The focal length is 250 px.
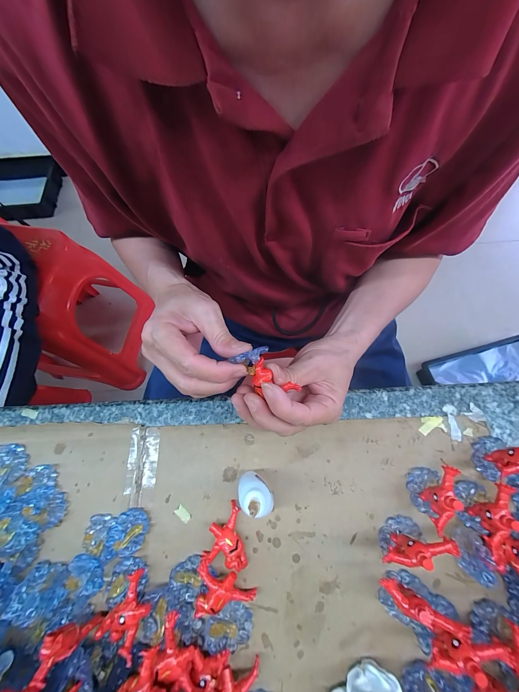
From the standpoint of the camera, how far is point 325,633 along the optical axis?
0.650 ft

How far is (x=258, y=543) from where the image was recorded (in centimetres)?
21.9

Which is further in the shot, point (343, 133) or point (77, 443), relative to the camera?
point (77, 443)

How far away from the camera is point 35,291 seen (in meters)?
0.572

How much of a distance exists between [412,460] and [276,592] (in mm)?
166

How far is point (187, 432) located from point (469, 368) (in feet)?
3.549

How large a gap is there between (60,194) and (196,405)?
160.5 centimetres

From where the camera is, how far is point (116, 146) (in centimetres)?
17.7

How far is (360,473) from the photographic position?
236 mm

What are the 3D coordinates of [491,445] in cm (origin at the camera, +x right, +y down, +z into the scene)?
(21.7, 9.3, 23.4)

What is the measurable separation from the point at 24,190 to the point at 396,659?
1.832 m

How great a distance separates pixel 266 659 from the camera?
0.638 ft

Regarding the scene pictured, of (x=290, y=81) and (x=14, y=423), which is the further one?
(x=14, y=423)

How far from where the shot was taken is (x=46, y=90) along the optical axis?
153 mm

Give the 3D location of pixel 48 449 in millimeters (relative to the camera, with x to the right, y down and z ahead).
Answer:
(-212, 104, 251)

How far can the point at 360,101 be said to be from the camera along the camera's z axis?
0.127 m

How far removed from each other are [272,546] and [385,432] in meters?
0.148

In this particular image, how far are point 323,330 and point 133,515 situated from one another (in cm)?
34.1

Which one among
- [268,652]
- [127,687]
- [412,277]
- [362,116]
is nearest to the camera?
[362,116]

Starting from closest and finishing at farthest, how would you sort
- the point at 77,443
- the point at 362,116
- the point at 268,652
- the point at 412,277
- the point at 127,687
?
the point at 362,116 → the point at 127,687 → the point at 268,652 → the point at 77,443 → the point at 412,277

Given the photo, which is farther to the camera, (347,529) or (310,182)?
(347,529)

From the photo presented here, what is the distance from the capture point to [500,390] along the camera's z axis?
0.262m

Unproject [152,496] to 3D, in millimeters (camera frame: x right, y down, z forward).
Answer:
(-101, 141, 234)
